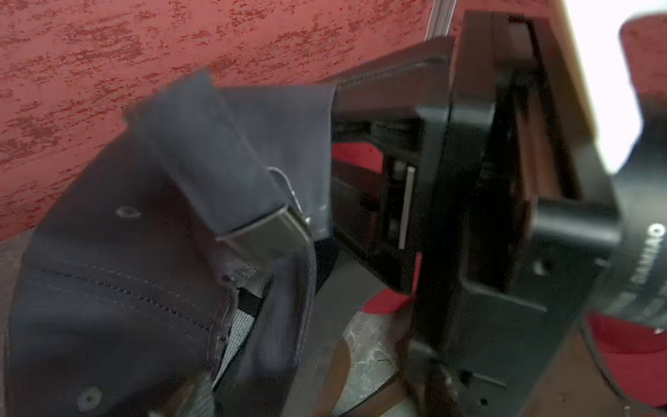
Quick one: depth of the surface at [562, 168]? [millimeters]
approximately 75 millimeters
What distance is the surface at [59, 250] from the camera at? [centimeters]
approximately 13.9 centimeters
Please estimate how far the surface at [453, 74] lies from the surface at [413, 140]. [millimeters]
approximately 18 millimeters
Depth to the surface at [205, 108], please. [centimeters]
approximately 7.1 centimeters
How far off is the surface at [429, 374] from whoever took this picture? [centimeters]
approximately 9.8 centimeters
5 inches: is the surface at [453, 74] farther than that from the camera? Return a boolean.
false
